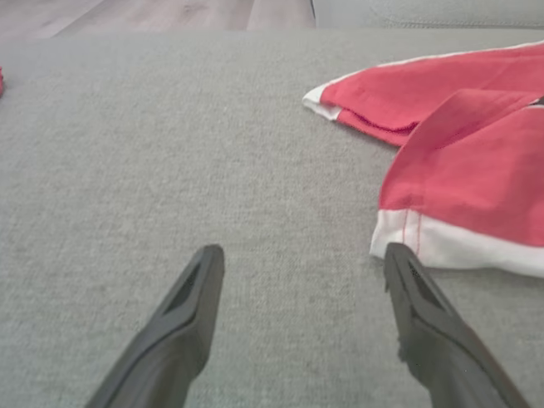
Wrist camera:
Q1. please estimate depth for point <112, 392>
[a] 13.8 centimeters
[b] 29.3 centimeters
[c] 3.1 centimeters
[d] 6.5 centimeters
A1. d

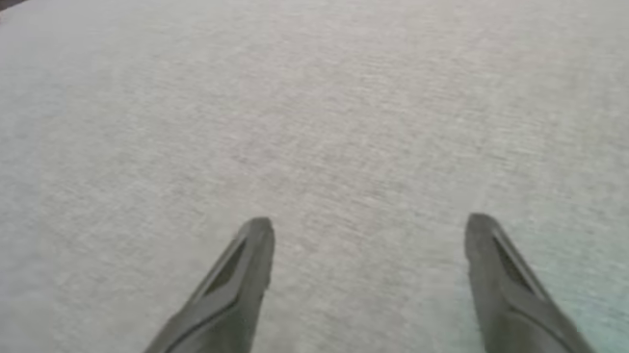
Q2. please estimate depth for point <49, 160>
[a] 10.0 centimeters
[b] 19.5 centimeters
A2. b

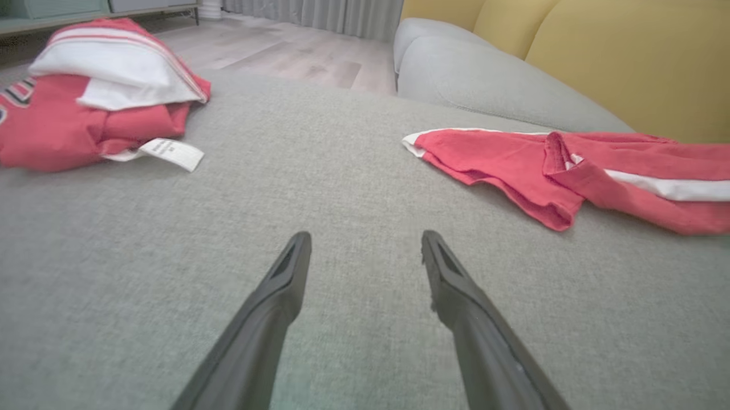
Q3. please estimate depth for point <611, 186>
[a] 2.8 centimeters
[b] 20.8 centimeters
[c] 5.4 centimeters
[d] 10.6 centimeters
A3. b

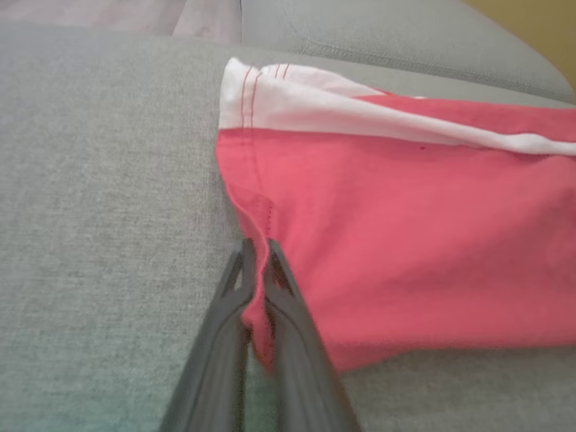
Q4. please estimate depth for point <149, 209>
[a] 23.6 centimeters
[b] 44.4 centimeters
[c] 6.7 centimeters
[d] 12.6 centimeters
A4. d

